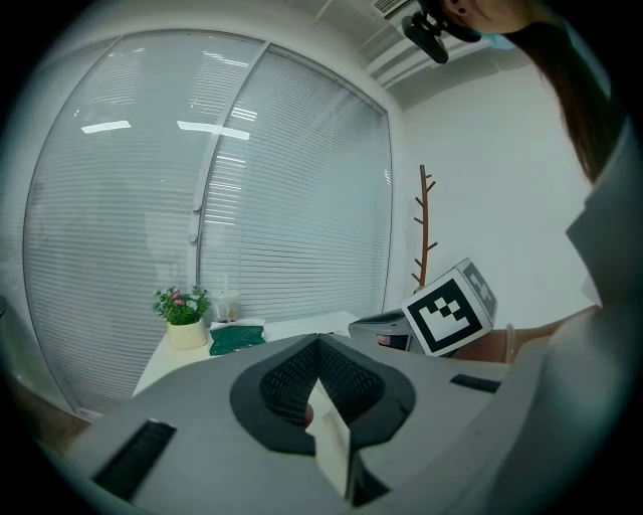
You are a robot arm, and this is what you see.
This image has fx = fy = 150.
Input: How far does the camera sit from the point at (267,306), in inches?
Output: around 24.0 inches
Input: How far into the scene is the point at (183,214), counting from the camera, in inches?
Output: around 16.1 inches
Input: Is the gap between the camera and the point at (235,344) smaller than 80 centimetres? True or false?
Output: true
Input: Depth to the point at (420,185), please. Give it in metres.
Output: around 0.995 metres
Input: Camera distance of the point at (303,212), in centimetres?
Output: around 67.0 centimetres
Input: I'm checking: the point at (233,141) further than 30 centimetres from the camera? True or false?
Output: true
